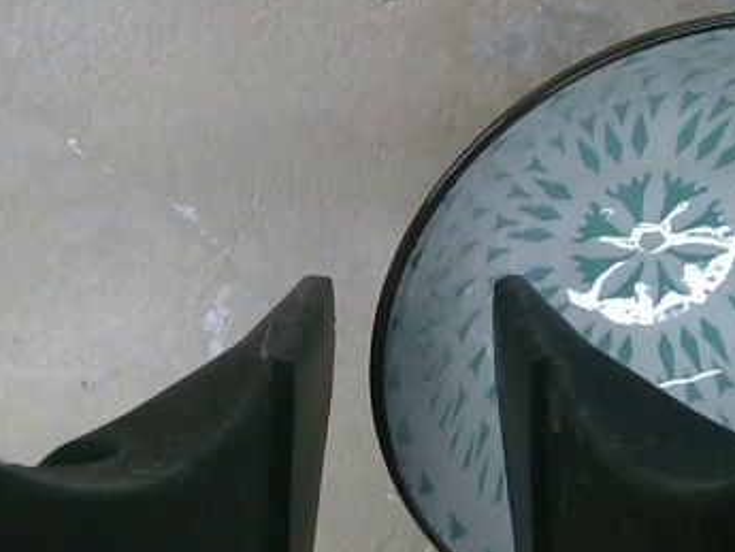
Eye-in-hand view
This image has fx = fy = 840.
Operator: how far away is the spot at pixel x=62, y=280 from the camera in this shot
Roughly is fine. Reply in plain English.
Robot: The depth is 198 mm.
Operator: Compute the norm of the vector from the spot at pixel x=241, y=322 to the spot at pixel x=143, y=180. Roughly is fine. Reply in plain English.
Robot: Roughly 40 mm in a straight line.
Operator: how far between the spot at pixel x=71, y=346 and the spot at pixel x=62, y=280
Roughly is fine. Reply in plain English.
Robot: About 17 mm.
